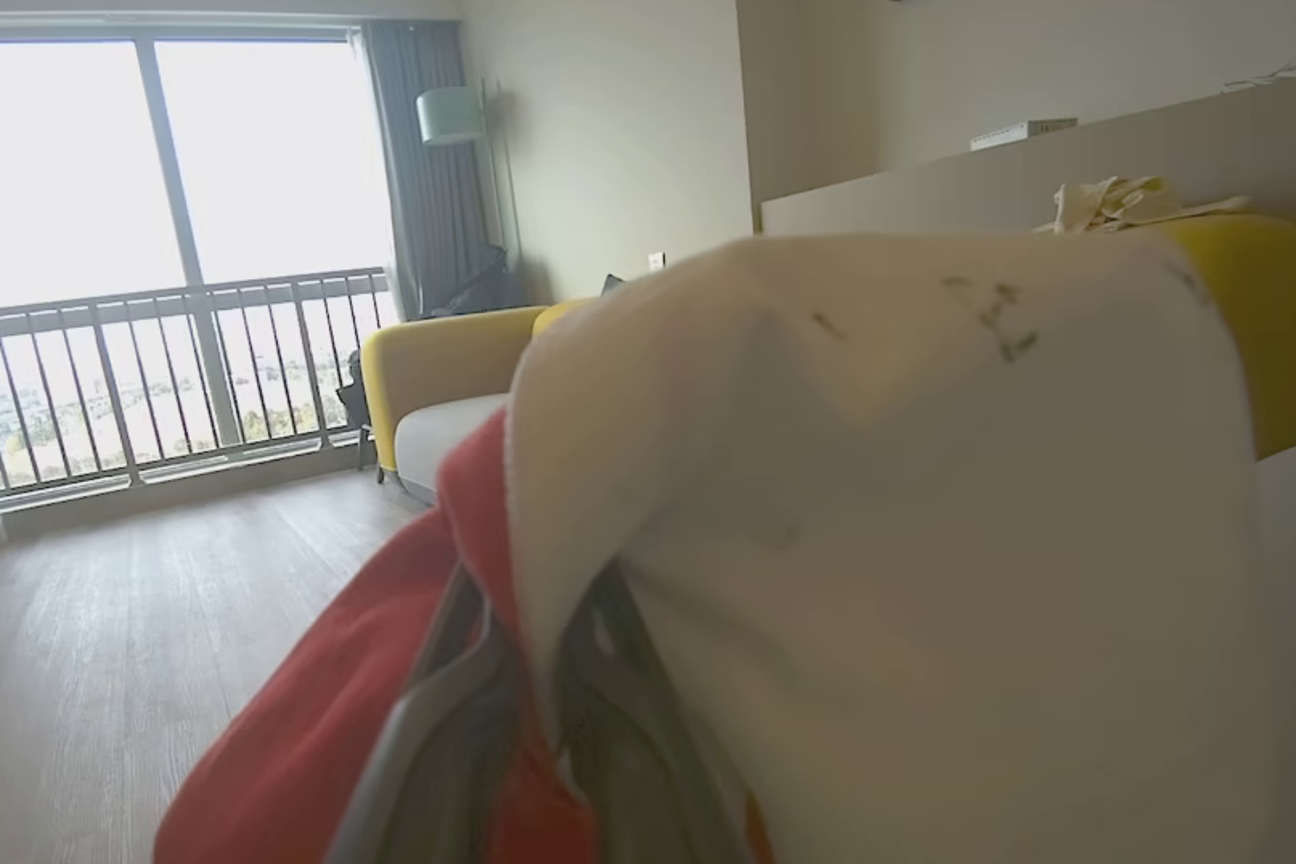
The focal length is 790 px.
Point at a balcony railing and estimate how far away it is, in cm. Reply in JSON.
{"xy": [119, 386], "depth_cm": 300.3}
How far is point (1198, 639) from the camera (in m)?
0.084
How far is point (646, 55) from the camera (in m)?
2.190
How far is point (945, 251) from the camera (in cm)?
8.8
